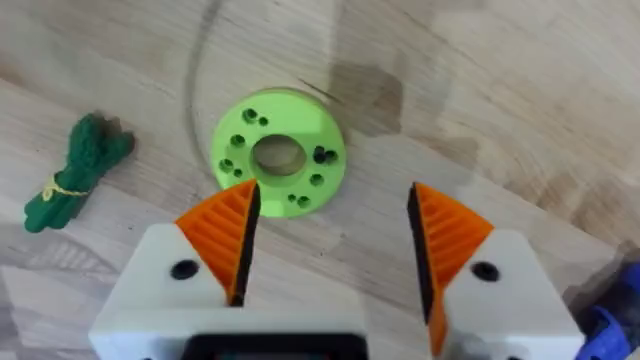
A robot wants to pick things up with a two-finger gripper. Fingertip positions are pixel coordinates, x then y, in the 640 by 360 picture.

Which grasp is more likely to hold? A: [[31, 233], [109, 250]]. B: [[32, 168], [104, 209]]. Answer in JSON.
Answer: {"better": "B", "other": "misses"}

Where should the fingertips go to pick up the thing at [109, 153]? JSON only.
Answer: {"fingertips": [[51, 155], [109, 195]]}

